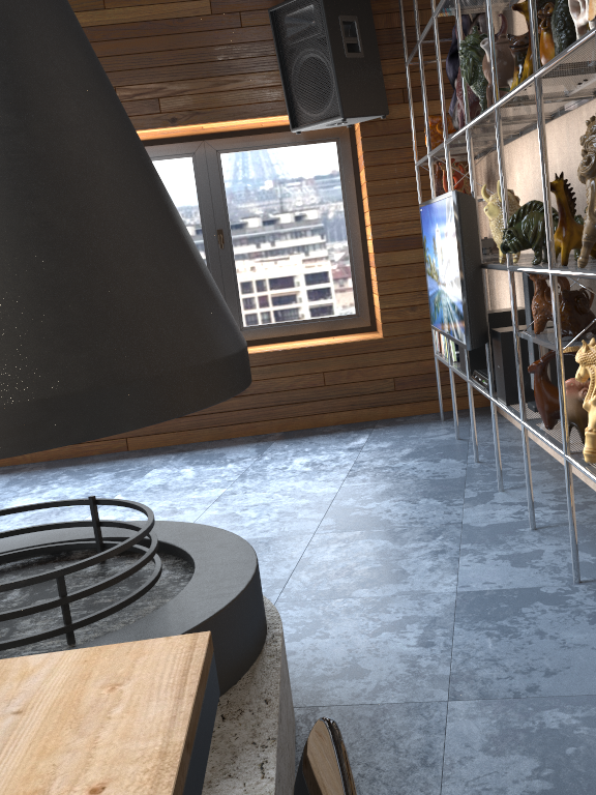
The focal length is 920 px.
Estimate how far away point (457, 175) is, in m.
5.066
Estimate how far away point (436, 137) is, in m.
5.221
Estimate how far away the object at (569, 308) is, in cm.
320.2
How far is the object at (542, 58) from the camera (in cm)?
309.8
